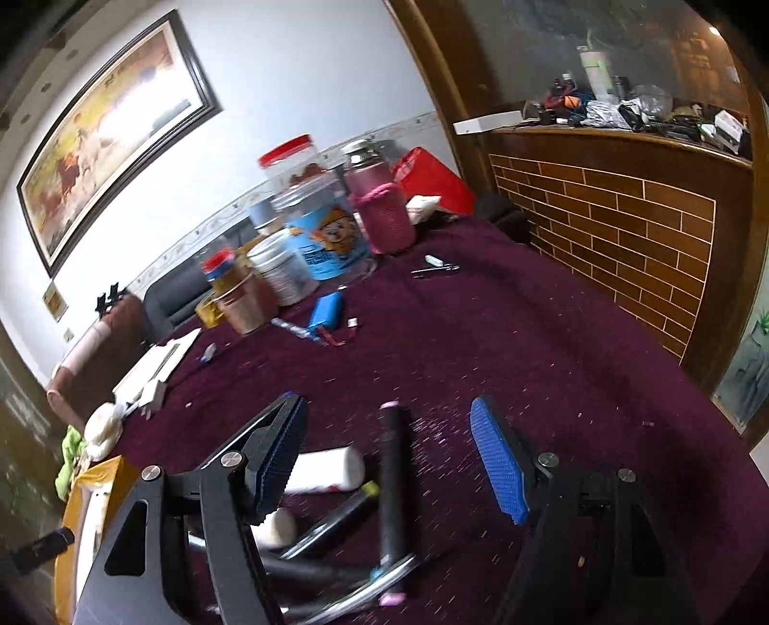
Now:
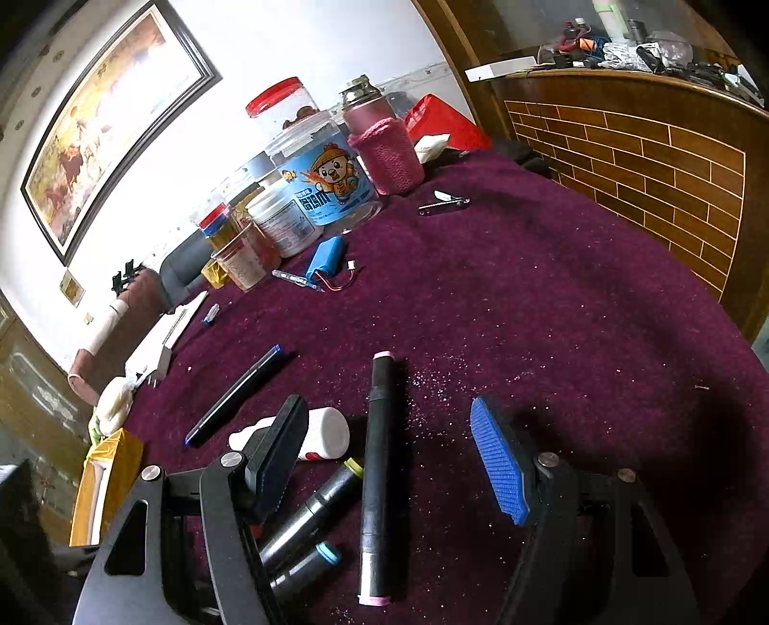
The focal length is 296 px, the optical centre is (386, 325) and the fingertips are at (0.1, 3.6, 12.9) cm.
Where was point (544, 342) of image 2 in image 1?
[525, 395]
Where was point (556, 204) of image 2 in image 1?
[535, 276]
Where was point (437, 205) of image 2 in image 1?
[429, 270]
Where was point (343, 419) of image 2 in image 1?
[360, 455]
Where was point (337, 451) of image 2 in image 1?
[356, 483]
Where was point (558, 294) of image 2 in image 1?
[536, 356]
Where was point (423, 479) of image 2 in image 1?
[429, 502]
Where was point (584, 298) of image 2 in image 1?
[557, 360]
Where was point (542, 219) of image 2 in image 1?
[523, 289]
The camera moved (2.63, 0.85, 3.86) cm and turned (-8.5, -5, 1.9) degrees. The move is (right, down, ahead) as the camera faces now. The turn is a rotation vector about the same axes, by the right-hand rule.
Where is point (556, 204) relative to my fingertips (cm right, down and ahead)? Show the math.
Match in image 1: (535, 276)
Lens distortion: too large to triangulate
Depth ≈ 21.5 cm
Right of the camera ≈ 15.1 cm
Down from the camera ≈ -10.7 cm
From the fingertips = (right, down, depth) - fingertips = (15.1, -10.7, 21.5) - (0.1, 3.6, 12.9) = (15.0, -14.3, 8.6) cm
If I closed now, would that point be between the fingertips? no
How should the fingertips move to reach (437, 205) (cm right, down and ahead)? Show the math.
Match in image 1: (429, 270)
Lens distortion: too large to triangulate
Depth ≈ 31.0 cm
Right of the camera ≈ 5.7 cm
Down from the camera ≈ -13.5 cm
From the fingertips = (right, down, depth) - fingertips = (5.7, -13.5, 31.0) - (0.1, 3.6, 12.9) = (5.6, -17.1, 18.1) cm
If I closed now, would that point be between the fingertips? no
